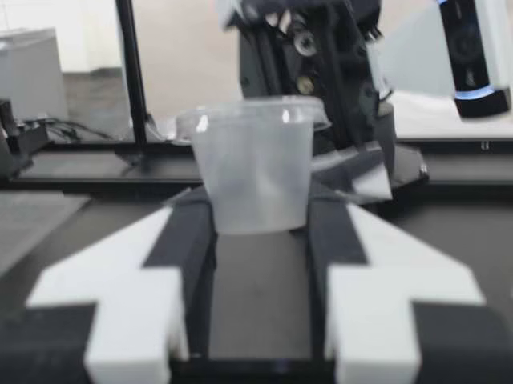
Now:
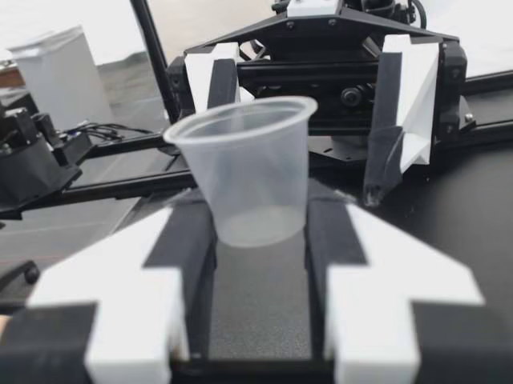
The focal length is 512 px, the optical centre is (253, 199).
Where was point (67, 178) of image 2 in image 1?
[17, 167]
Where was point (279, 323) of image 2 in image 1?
[219, 333]
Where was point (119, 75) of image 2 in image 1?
[83, 85]
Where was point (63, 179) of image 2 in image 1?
[13, 168]
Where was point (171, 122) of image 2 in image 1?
[135, 130]
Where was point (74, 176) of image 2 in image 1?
[25, 167]
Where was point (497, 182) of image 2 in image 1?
[442, 233]
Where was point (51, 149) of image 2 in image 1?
[6, 136]
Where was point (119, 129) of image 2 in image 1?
[80, 129]
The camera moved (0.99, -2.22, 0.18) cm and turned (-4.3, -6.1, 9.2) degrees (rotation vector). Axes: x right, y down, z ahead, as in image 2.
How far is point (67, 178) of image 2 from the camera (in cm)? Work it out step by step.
Same point in image 1: (17, 167)
Lens distortion: small
With the camera's turn undone = (17, 167) rotated by (4.3, 6.1, -9.2) degrees = (74, 163)
Disparity in y = 163 - 178 = -15 px
Pixels from centre = 163 - 199 = -36 px
Depth = (focal length × move down - pixels from centre × move ahead) / disparity = (512 × (-2.22) - (-36) × 0.18) / (-15) = (-1136.64 - (-6.48)) / (-15) = -1130.16 / (-15) = 75.3 cm
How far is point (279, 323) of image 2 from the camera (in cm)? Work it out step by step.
Same point in image 1: (219, 333)
Lens distortion: small
With the camera's turn undone = (219, 333) rotated by (4.3, 6.1, -9.2) degrees = (292, 292)
Disparity in y = 292 - 323 = -31 px
Pixels from centre = 292 - 199 = 93 px
Depth = (focal length × move down - pixels from centre × move ahead) / disparity = (512 × (-2.22) - 93 × 0.18) / (-31) = (-1136.64 - 16.74) / (-31) = -1153.38 / (-31) = 37.2 cm
